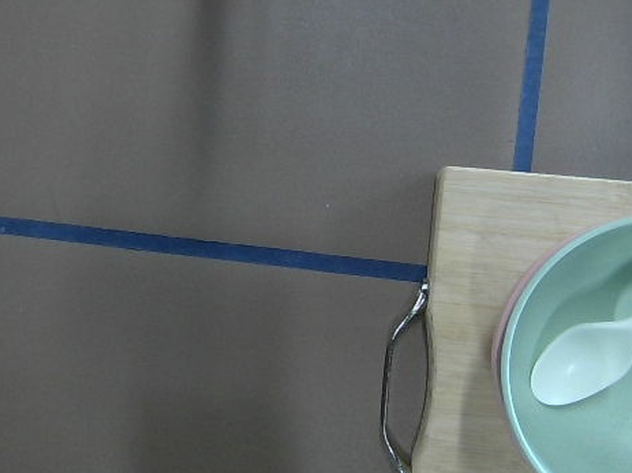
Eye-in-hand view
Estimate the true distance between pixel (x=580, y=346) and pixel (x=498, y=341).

Roughly 0.048 meters in a straight line.

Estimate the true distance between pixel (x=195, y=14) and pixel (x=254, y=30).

Roughly 0.035 meters in a straight line.

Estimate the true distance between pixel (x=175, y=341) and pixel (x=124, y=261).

Roughly 0.054 meters in a straight line.

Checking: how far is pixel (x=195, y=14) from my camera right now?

That's 0.362 meters.

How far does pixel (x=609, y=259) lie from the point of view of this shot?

Approximately 0.297 meters.

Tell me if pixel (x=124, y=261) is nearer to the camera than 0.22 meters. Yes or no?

no

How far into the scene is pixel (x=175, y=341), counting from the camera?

Pixel (x=175, y=341) sits about 0.354 meters away.

